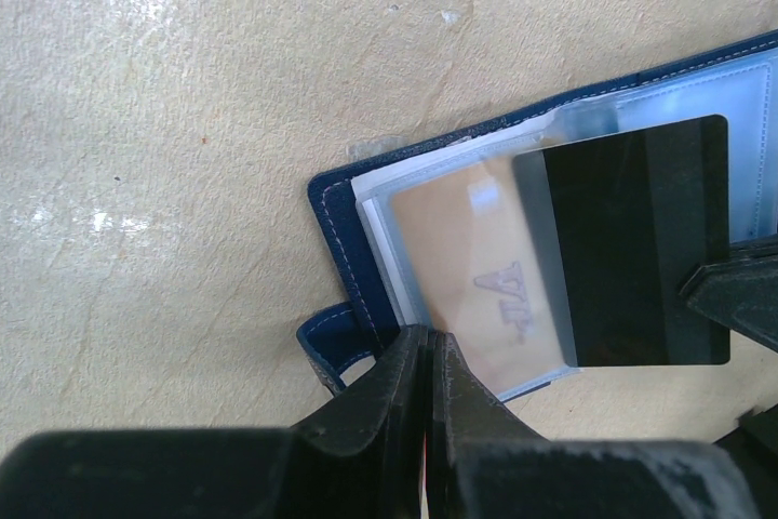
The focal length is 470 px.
A person stands in front of the camera, facing it. Which of their hands, left or right, is nearer to the black card at column 639, row 189?
left

Where would you grab the black card at column 639, row 189, its left or right side, to pull it out toward the nearest side edge of the image?
right

